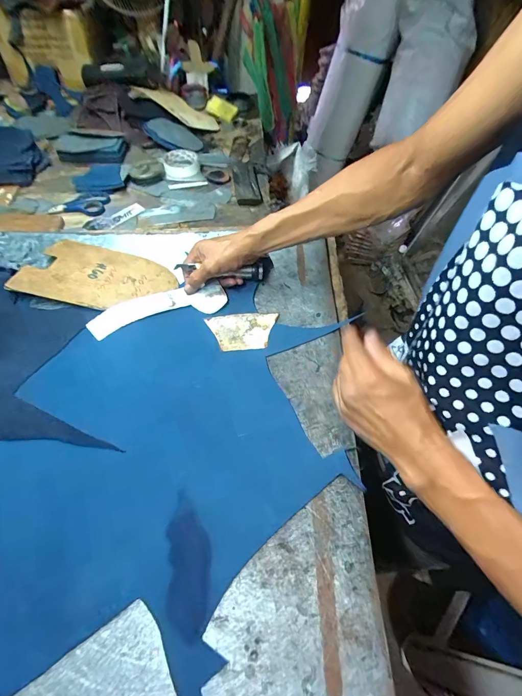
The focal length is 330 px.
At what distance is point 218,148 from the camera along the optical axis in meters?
0.899

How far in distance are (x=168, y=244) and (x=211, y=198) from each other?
6.89 inches

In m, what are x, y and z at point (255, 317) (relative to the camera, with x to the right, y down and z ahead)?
(-0.008, -0.049, 0.516)

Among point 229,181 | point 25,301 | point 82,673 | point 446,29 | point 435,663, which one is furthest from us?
point 446,29

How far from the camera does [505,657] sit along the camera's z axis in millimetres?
731

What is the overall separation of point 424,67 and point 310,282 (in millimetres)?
1667

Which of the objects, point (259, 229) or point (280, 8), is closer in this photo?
point (259, 229)

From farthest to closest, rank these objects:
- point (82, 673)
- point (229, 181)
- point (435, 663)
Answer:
point (435, 663)
point (229, 181)
point (82, 673)

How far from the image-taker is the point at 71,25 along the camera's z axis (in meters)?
0.884

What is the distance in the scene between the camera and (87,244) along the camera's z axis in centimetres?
60.5

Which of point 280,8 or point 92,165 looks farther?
point 280,8

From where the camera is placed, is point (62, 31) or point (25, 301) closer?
point (25, 301)

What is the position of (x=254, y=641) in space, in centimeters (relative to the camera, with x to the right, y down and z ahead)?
(-0.6, 28.3, 31.4)

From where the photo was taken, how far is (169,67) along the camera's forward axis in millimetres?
933

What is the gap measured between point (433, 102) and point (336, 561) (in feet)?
6.767

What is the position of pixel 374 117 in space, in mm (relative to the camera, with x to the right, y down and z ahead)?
(648, -1314, 1857)

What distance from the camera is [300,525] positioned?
0.367 metres

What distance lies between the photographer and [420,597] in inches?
40.19

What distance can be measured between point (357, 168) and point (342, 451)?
1.142 ft

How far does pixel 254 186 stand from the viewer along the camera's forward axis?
0.733m

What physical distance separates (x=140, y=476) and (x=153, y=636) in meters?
0.151

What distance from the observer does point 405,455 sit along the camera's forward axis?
0.945ft

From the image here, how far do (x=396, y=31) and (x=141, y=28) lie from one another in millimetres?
1274
